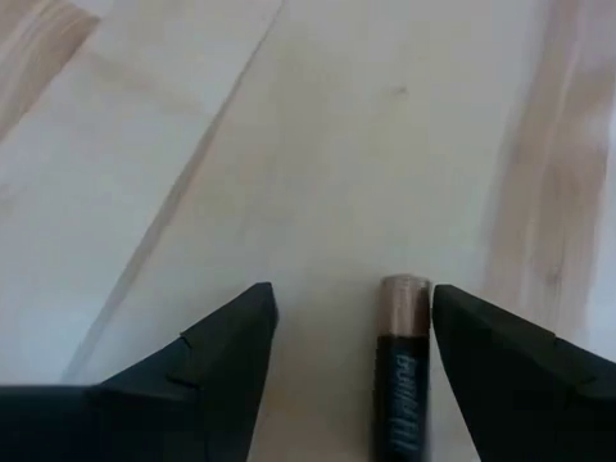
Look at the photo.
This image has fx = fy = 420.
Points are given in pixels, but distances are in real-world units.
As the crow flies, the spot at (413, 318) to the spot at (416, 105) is seventy-five millimetres.
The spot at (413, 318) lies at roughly one hundred nine millimetres from the camera.
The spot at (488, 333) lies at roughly seventy-six millimetres from the camera.
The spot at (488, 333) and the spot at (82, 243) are ninety-five millimetres apart.
